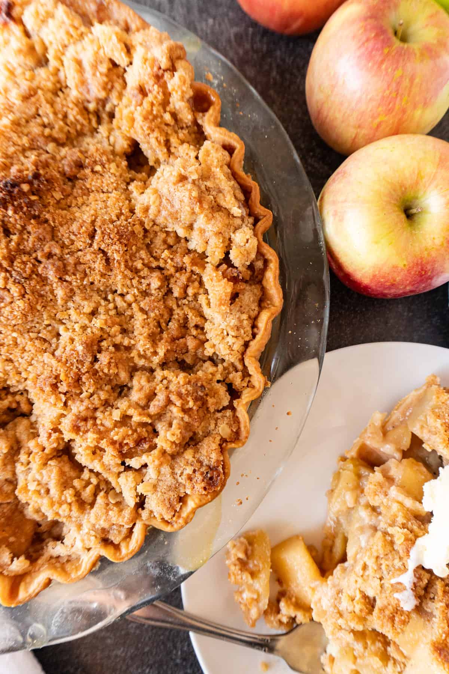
Operator: Can the hand, opened 1 cm, get around the golden brown crumb at (250, 573)? Return JSON.
Robot: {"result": false}
Operator: Sanity check: how long is the golden brown crumb at (250, 573) really in cm? Round it. Return JSON.
Robot: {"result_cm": 5}
Operator: Estimate the real-world distance between the golden brown crumb at (250, 573) and the fork handle at (199, 627). In cm, please. Round it. Return JSON.
Robot: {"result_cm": 4}
Operator: What's the z-distance of the golden brown crumb at (250, 573) from the camera in cm? Round it. Return JSON.
Robot: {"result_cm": 28}
